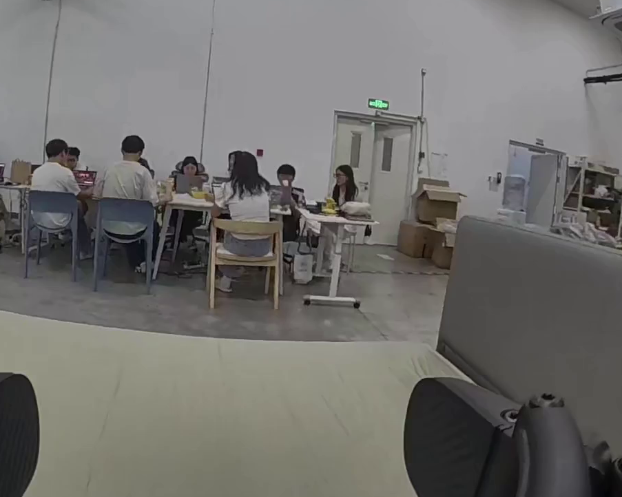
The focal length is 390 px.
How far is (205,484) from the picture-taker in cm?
67.4

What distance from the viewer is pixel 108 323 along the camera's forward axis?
7.807 ft

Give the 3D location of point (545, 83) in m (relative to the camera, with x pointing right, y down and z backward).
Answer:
(5.304, -3.303, -7.200)

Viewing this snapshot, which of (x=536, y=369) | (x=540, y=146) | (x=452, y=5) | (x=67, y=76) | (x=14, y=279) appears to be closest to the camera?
(x=536, y=369)

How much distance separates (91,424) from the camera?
753 mm

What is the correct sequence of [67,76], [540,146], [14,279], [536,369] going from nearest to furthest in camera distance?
[536,369]
[14,279]
[67,76]
[540,146]

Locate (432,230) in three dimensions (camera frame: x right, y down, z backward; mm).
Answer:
(1846, -231, -5799)

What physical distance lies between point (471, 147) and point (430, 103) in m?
1.186

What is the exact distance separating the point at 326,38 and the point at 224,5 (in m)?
1.767

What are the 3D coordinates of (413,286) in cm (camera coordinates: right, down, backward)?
(118.8, 44.9, -446.9)

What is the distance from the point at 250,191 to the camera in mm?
2917

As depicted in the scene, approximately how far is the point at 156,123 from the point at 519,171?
7.183 m

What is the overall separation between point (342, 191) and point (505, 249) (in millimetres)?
3474

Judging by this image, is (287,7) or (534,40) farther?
(534,40)

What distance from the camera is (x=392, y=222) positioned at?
694.0cm

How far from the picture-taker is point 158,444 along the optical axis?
75.8cm

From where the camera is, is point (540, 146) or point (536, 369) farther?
point (540, 146)

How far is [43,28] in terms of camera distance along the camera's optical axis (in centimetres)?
454.1

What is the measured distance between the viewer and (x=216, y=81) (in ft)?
18.112

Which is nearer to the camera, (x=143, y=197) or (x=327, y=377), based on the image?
(x=327, y=377)

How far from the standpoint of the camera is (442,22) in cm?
629.5

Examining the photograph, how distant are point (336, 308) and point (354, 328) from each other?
1.438 ft

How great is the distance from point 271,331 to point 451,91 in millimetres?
5891
